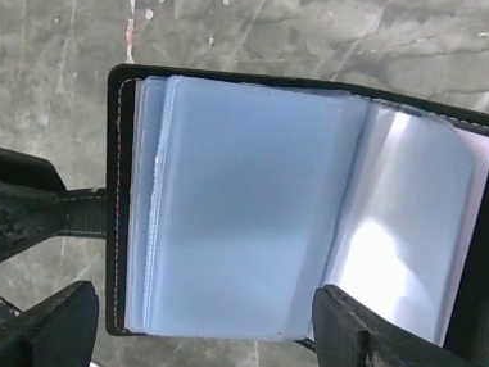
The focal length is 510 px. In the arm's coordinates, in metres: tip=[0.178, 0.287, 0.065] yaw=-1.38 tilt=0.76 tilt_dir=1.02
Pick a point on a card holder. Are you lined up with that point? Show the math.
Card holder: pixel (253, 222)
Spot straight below the gripper: (264, 253)
Gap right in the picture: about -0.003 m
Gap up in the picture: about 0.012 m
Picture right, in the arm's axes = (cos(yaw), sin(yaw)) = (cos(-1.38), sin(-1.38)) = (0.190, -0.982)
Picture up, in the arm's axes = (-sin(yaw), cos(yaw)) = (0.982, 0.190)
Move = gap right * picture right + gap up * picture up = -0.003 * (0.190, -0.982) + 0.012 * (0.982, 0.190) = (0.011, 0.005) m
Target = tip + move = (0.178, 0.287) + (0.011, 0.005) = (0.189, 0.292) m
Length of the move = sqrt(0.011^2 + 0.005^2) = 0.012 m
Lined up (within 0.02 m)? 0.012 < 0.02, so yes
